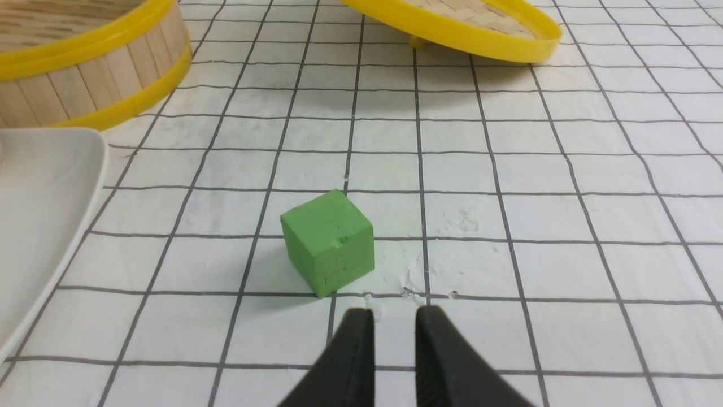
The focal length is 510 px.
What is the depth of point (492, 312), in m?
0.25
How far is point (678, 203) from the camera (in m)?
0.30
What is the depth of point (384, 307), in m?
0.26
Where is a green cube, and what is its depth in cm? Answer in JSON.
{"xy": [327, 228], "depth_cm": 24.6}
